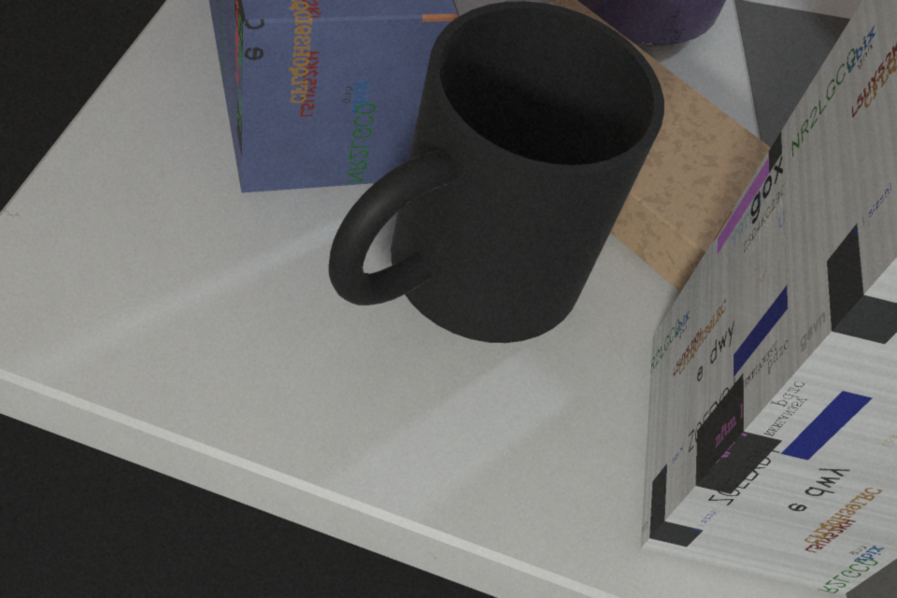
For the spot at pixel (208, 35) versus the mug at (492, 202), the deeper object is the spot at pixel (208, 35).
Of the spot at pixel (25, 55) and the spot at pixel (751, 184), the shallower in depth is the spot at pixel (751, 184).
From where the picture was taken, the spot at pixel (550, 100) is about 33 cm away.
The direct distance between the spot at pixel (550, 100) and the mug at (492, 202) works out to 7 cm.
